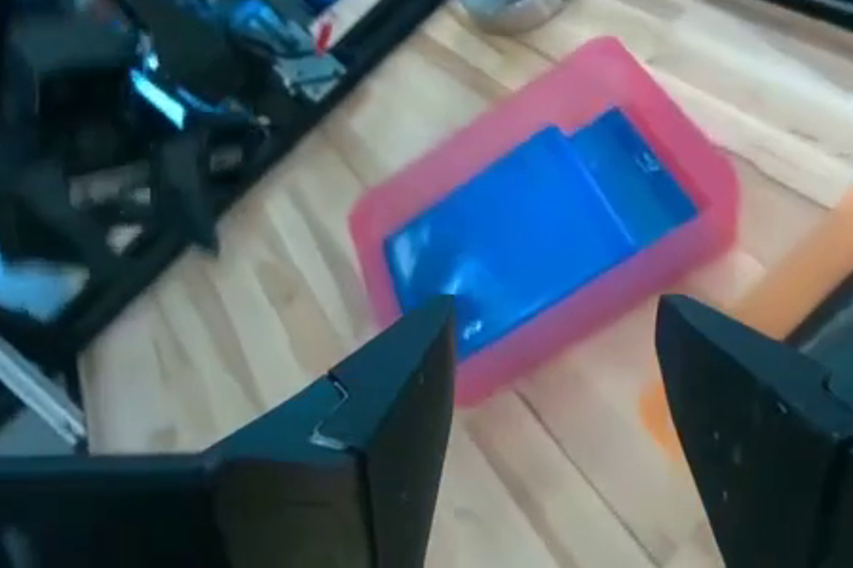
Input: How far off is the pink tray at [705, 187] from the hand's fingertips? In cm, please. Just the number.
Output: 33.0
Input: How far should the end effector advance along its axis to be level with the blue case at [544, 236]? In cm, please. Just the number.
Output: 32.3
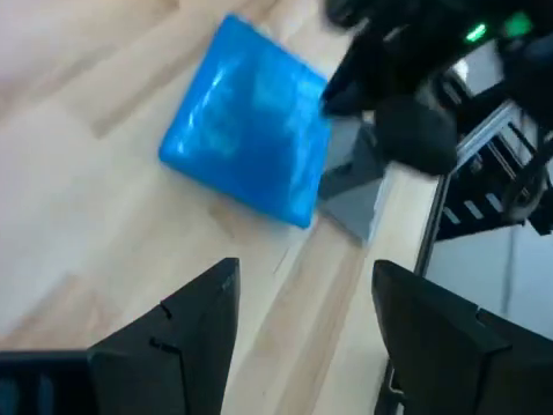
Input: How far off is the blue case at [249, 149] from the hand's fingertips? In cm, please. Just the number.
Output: 22.2
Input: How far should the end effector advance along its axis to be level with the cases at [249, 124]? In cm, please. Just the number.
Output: 23.2
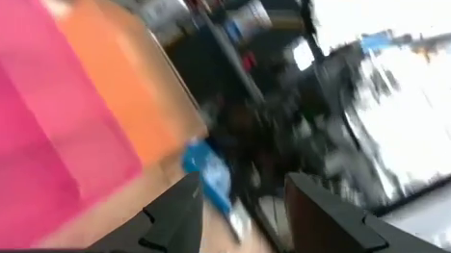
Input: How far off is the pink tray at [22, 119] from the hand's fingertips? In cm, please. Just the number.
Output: 21.9
